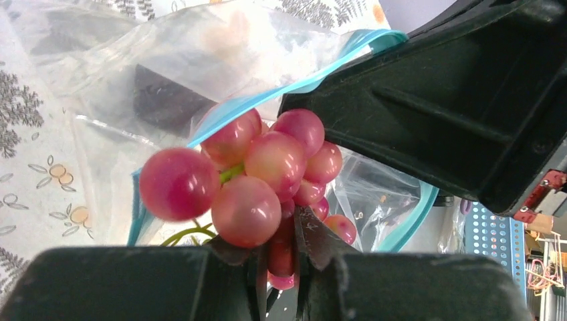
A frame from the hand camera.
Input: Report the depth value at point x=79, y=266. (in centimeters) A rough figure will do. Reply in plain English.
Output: From the lens, point x=79, y=266 is about 3 centimeters away.
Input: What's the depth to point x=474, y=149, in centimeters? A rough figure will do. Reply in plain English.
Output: From where the picture was taken, point x=474, y=149 is about 11 centimeters away.
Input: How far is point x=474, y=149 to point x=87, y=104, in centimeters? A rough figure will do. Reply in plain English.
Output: The direct distance between point x=474, y=149 and point x=87, y=104 works out to 26 centimeters.
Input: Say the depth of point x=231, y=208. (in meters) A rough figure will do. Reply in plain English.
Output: The estimated depth of point x=231, y=208 from the camera is 0.08 meters.
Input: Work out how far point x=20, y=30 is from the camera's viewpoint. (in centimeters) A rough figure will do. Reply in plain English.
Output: From where the picture was taken, point x=20, y=30 is about 21 centimeters away.
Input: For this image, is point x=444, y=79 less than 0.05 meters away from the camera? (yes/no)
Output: no
